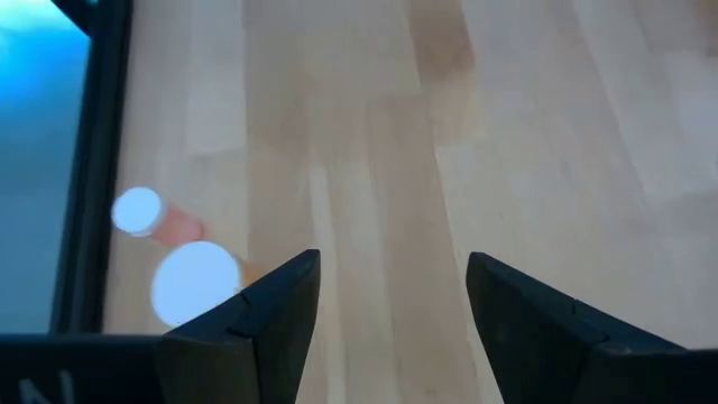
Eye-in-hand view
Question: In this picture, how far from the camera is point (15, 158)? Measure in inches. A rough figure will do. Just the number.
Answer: 11

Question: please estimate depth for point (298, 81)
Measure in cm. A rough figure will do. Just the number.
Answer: 29

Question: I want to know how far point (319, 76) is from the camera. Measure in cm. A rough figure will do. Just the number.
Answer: 29

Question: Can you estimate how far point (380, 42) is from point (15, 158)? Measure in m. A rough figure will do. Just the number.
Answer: 0.31

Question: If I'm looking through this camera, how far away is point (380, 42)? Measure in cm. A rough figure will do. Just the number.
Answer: 30

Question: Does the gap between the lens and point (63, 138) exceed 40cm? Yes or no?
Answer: no

